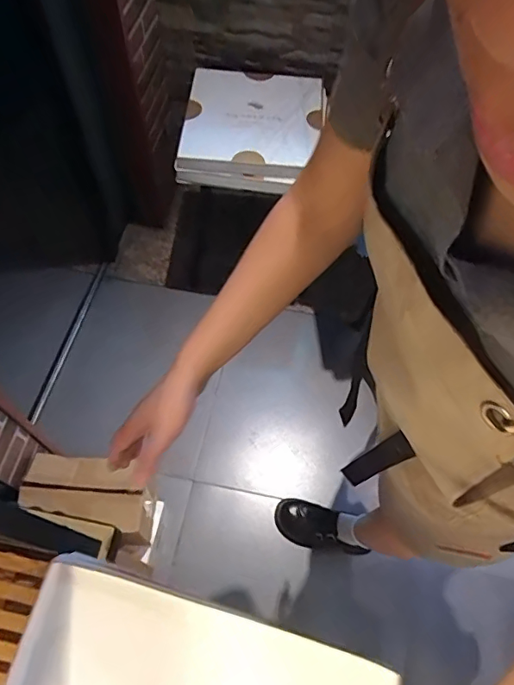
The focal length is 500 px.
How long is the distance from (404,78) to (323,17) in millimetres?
1306

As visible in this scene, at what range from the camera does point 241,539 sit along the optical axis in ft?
4.309

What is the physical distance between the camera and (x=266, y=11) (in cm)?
132.1

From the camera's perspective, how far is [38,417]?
1428 mm

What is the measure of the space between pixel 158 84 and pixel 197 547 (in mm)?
1325

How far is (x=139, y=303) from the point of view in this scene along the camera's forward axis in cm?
177.9

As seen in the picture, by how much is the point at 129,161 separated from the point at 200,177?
0.656 meters

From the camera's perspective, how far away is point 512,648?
1.141m

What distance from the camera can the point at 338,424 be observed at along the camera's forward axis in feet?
4.749

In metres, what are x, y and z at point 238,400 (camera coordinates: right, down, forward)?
(-0.053, 0.168, 1.452)

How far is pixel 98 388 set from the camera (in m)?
1.620

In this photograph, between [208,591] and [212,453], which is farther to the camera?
[212,453]

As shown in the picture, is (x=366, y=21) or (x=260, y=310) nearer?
(x=366, y=21)

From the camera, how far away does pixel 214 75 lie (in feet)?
4.589

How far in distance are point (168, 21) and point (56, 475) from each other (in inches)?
50.20

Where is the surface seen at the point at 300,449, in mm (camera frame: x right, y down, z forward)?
(124, 306, 1436)

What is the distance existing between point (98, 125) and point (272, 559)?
1.429 metres

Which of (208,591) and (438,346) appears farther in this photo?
(208,591)

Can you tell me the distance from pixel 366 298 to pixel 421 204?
136.7 cm

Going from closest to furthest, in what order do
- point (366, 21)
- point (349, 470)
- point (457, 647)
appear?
point (366, 21)
point (349, 470)
point (457, 647)

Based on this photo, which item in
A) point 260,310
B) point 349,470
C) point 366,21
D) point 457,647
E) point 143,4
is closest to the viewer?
point 366,21

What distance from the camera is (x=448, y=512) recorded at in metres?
0.599

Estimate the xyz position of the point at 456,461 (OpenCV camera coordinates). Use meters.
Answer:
(0.134, 0.080, 0.338)
